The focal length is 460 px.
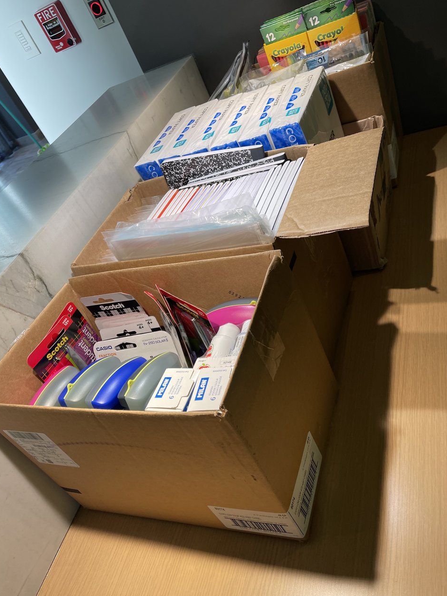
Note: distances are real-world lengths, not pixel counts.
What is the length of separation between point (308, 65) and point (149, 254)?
2.85 feet

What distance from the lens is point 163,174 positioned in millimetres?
1272

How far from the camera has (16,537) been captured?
89 centimetres

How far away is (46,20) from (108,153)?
101cm

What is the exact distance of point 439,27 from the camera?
1506 millimetres

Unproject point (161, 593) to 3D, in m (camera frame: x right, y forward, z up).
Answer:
(-0.11, 0.85, -0.54)

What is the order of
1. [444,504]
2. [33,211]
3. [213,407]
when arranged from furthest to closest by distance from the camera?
[33,211] > [444,504] > [213,407]

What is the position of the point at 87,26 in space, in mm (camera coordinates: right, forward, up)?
(-548, 1855, 1093)

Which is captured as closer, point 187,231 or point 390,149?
point 187,231

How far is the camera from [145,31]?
1784 mm

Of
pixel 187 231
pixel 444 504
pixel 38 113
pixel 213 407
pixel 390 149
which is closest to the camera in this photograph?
pixel 213 407

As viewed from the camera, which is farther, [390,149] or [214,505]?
[390,149]

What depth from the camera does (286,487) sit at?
753mm

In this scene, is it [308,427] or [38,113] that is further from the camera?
[38,113]

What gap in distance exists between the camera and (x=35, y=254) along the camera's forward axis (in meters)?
1.00

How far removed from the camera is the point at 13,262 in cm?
94

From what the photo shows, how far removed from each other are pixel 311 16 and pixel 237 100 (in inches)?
14.0

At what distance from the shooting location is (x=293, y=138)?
3.61 ft

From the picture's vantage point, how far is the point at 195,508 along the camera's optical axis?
0.86 meters

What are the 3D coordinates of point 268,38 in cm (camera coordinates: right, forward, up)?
(15, 148, 84)

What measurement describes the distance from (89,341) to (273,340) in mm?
494

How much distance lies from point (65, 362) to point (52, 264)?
8.8 inches

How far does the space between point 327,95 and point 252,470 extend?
1.05 meters
